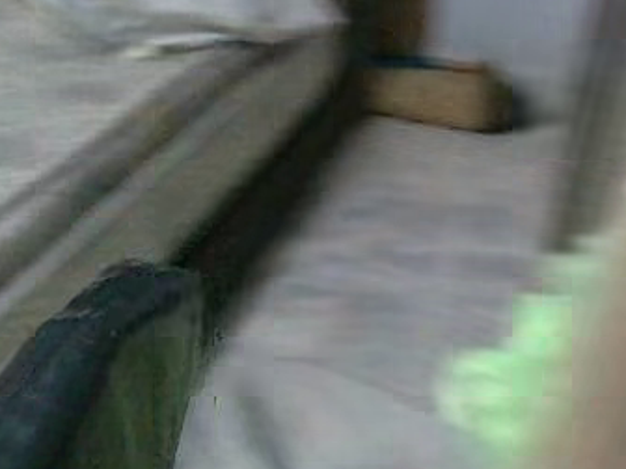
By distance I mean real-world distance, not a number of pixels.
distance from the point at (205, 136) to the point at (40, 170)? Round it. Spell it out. Ten inches.
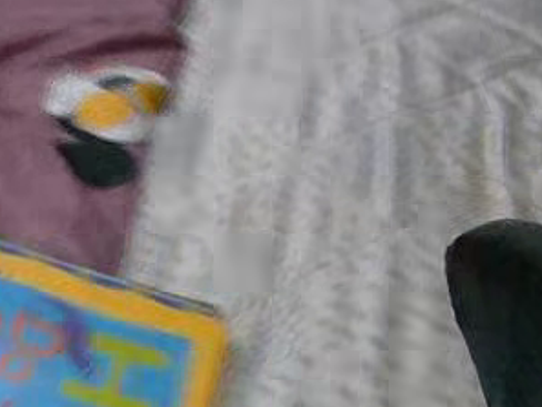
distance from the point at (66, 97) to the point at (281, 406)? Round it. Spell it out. Eleven inches.
